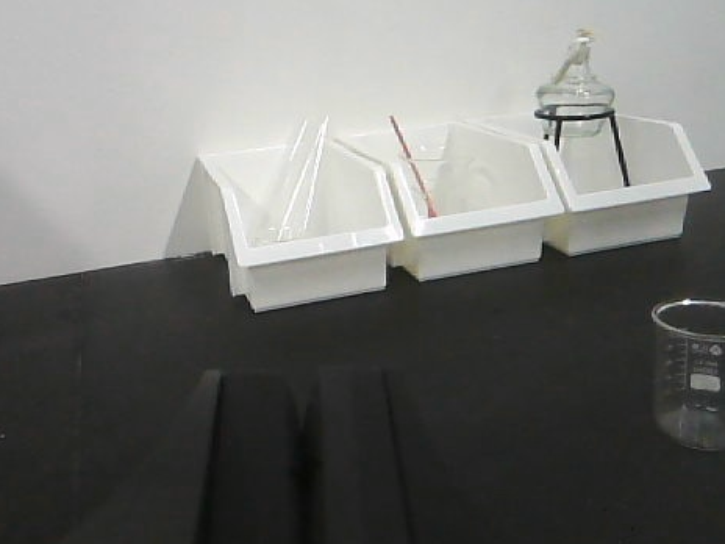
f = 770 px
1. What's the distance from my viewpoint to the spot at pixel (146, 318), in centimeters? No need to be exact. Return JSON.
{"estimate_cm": 69}
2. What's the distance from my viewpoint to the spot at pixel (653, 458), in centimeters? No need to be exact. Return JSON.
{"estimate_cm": 46}
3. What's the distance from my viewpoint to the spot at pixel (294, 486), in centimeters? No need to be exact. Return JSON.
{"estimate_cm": 9}
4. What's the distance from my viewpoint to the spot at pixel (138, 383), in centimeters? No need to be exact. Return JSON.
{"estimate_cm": 58}
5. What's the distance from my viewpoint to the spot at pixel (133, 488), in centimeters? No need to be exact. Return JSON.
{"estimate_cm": 9}
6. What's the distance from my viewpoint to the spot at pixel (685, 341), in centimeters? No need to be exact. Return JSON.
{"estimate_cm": 45}
